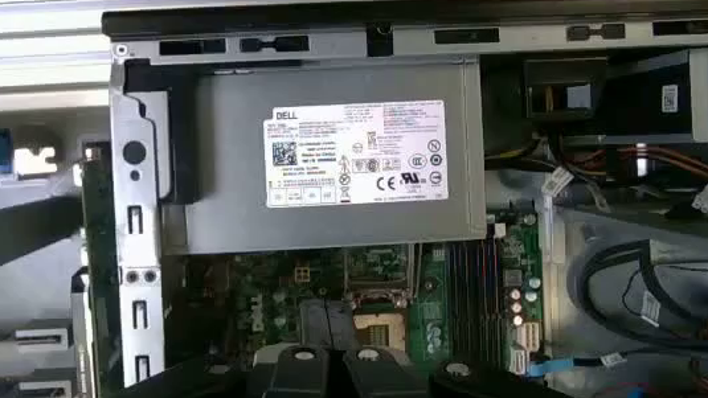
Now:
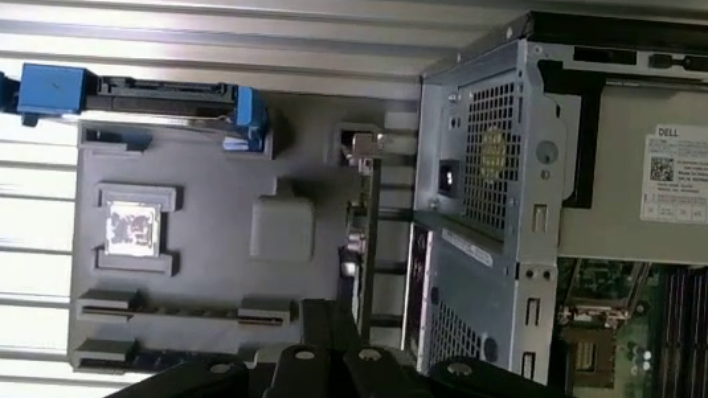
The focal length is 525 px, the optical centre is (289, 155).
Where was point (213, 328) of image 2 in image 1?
[6, 351]
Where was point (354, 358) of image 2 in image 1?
on the gripper
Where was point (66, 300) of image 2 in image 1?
out of view
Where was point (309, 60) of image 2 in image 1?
[71, 75]
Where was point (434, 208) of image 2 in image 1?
hidden
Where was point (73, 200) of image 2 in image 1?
out of view
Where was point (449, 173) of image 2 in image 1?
hidden
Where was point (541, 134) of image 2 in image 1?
[127, 135]
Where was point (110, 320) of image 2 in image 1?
out of view
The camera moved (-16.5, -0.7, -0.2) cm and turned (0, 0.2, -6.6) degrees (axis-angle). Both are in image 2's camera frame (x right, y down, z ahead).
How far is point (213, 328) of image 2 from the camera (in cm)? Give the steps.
In image 1: (6, 351)
Lens distortion: small
With the camera's turn undone = (6, 351) rotated by (0, -0.2, 6.6) degrees = (-17, 317)
Parallax in x = -17 − 213 = -230 px
Pixels from centre = -17 − 289 = -306 px
Depth = (focal length × move right − pixels from centre × move ahead) ÷ parallax = (525 × (-16.5) − (-306) × (-0.2)) ÷ (-230) = (-8662.5 − 61.2) ÷ (-230) = -8723.7 ÷ (-230) = 37.9 cm
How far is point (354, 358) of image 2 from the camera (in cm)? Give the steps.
In image 1: it moves with the camera, so can't triangulate
Depth ≈ 11.2 cm
